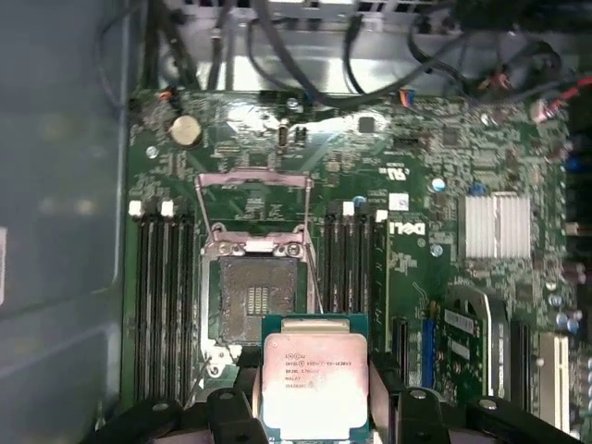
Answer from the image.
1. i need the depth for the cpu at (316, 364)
0.146 metres
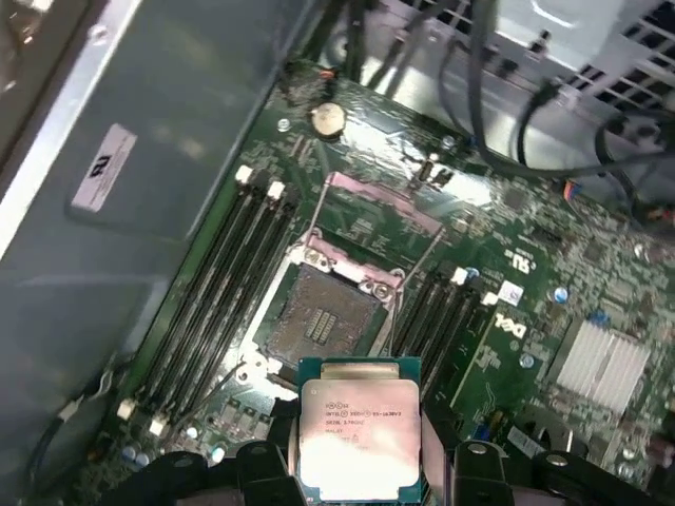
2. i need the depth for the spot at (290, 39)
0.250 metres
